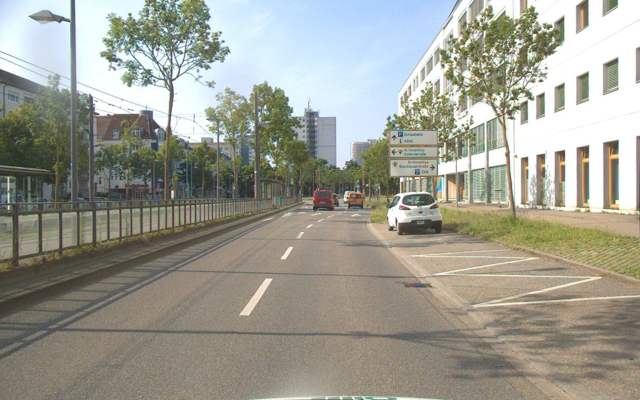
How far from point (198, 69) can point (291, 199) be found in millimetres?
50518

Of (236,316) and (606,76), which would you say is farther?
(606,76)

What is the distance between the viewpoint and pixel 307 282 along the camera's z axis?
31.3ft

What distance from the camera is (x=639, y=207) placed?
22.4 metres

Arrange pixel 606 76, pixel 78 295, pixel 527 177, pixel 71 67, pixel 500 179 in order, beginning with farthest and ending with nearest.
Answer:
pixel 500 179 → pixel 527 177 → pixel 606 76 → pixel 71 67 → pixel 78 295

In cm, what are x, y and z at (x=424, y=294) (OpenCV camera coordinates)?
(159, 150, 865)

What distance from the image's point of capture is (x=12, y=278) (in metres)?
8.02

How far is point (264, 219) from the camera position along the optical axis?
31.3 meters

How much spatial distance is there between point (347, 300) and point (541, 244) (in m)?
7.42

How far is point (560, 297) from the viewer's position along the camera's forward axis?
7.79 meters

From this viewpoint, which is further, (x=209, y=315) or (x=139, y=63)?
(x=139, y=63)

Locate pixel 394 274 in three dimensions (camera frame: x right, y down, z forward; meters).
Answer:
(1.36, 1.47, 10.63)

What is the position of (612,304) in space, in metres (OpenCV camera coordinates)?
(3.81, 1.36, 7.15)

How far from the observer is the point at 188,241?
15701 millimetres

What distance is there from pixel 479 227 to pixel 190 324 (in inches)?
544

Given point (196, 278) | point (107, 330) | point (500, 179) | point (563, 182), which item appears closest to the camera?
point (107, 330)

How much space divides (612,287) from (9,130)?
74897 mm

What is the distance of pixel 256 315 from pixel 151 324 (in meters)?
1.29

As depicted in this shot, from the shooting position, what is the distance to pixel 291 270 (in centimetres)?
1104

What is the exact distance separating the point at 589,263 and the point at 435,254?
410 cm

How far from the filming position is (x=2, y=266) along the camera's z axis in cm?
793

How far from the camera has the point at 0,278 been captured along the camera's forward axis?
7.72m

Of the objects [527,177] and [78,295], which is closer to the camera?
[78,295]
